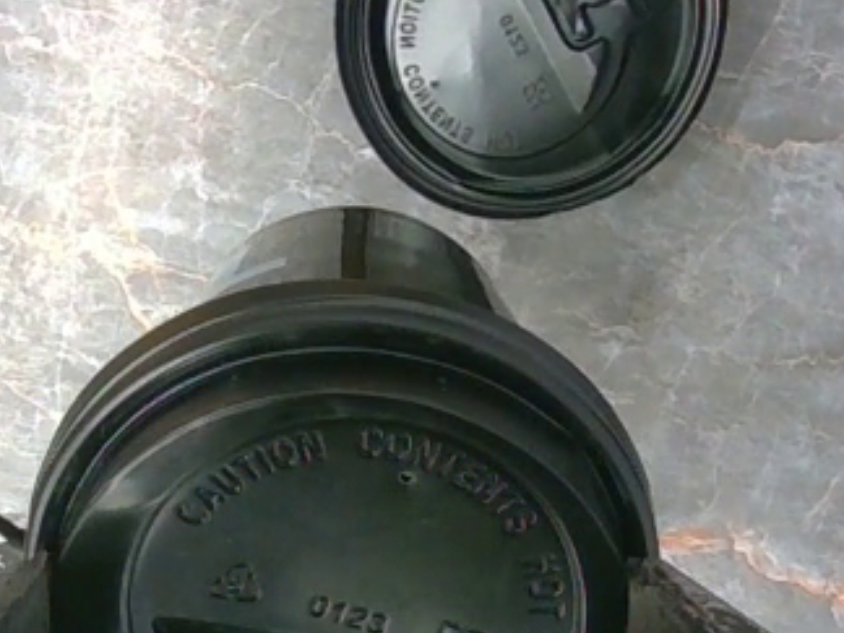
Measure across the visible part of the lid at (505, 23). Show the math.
Real span ~ 9.3 cm
Endpoints: (337, 23), (725, 23)
Span in the image = 725 - 337 = 388 px
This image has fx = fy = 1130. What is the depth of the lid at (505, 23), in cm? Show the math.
Distance = focal length * real span / span in the image = 1130 * 9.3 / 388 = 27.1 cm
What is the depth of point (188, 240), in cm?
33.0
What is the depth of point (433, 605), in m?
0.144
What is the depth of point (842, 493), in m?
0.325
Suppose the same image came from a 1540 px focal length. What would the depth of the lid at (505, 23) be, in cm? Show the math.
Distance = focal length * real span / span in the image = 1540 * 9.3 / 388 = 36.9 cm
